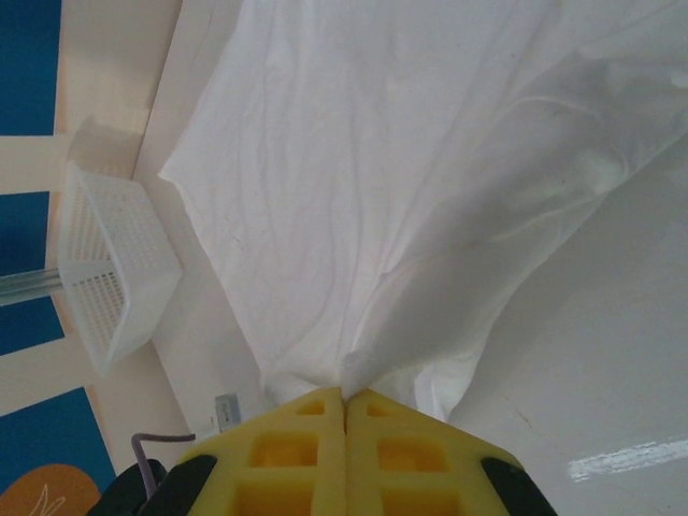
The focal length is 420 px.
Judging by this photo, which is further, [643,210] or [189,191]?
[189,191]

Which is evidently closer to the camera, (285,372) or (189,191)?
(285,372)

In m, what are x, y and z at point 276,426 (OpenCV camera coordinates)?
(-0.011, 0.029, 0.073)

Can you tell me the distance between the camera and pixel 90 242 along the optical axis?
2.683 feet

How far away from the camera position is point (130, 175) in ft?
2.44

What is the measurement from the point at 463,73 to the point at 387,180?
9.9cm

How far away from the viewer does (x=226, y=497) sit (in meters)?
0.06

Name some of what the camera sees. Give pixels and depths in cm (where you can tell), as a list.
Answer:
- basket [108,269]
- t-shirt [377,205]: 36.3 cm

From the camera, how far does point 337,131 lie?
37.8 centimetres

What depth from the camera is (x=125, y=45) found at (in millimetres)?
535

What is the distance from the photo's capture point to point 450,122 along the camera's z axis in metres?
0.30

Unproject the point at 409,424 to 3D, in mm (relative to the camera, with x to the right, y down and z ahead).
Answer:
(12, 29, 74)

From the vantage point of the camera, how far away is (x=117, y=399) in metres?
0.81

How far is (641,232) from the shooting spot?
0.762ft

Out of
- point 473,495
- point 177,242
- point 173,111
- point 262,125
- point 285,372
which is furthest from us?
point 177,242

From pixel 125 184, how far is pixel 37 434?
46.2cm

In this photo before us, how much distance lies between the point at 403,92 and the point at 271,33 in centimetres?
17.6

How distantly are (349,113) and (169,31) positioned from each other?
344 millimetres
